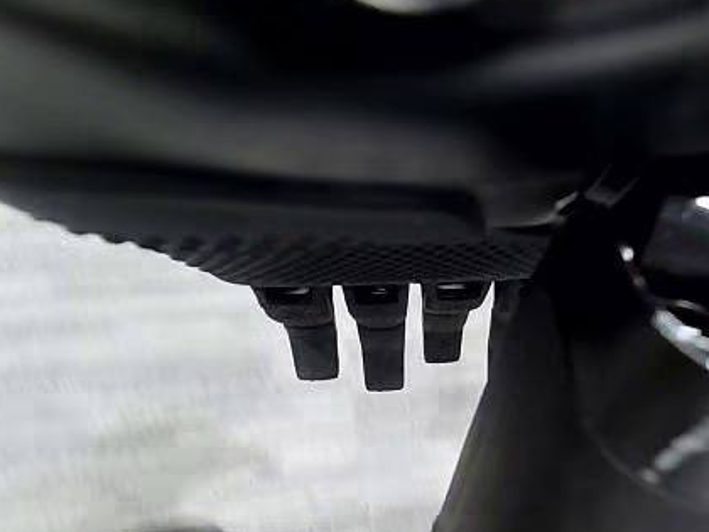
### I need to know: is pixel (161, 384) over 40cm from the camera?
yes

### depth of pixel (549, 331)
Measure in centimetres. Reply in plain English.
Looking through the camera, pixel (549, 331) is about 7cm away.

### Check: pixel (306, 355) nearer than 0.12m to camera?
no

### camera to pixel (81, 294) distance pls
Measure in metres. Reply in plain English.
Pixel (81, 294) is at a depth of 0.59m.

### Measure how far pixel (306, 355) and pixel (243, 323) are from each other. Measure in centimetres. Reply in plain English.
Measured in 3D, the distance from pixel (306, 355) to pixel (243, 323) is 44cm.

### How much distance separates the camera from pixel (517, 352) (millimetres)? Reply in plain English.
Along the camera's viewing axis, pixel (517, 352) is 76mm out.

